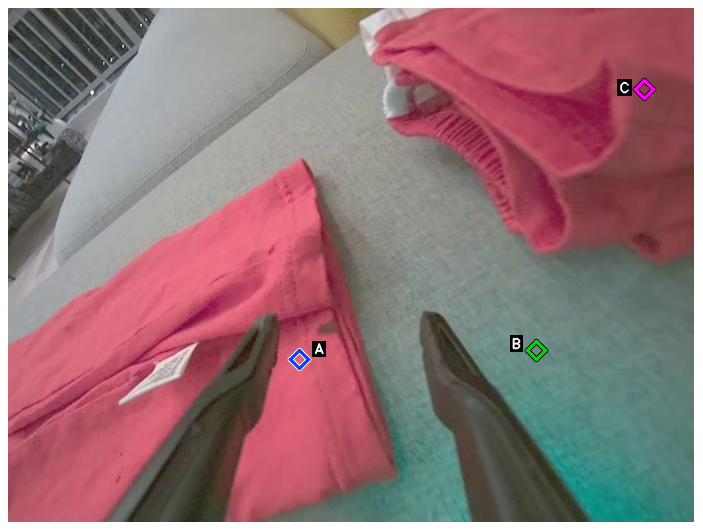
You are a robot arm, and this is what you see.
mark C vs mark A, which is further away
Mark A
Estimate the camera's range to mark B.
10.3 cm
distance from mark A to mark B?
7.8 cm
